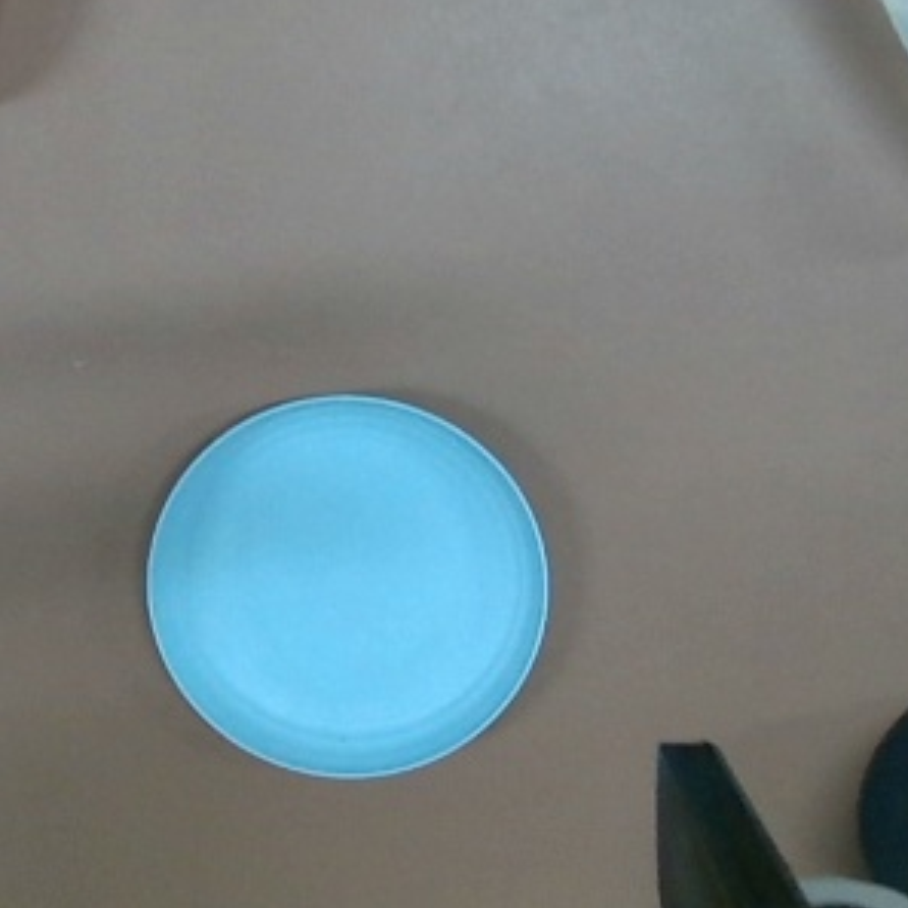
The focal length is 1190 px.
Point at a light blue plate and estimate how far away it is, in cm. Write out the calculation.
Pixel: (346, 564)
Opposite edges: (148, 588), (545, 588)
Apparent size = 545 - 148 = 397 px
True size ≈ 20.1 cm
Depth = focal length * true size / apparent size = 1190 * 20.1 / 397 = 60.2 cm
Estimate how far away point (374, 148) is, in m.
0.577
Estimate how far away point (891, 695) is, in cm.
61.1
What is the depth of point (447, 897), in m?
0.636
